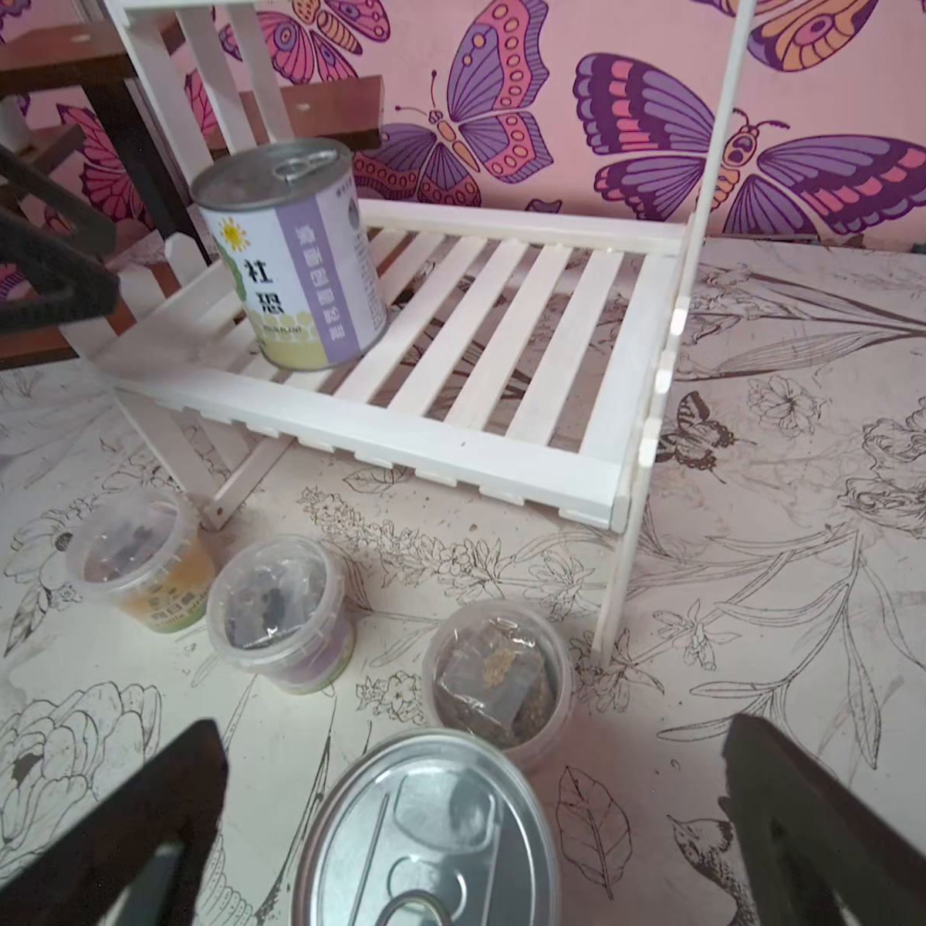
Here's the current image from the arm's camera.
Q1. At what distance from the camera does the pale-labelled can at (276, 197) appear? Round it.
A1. 9 inches

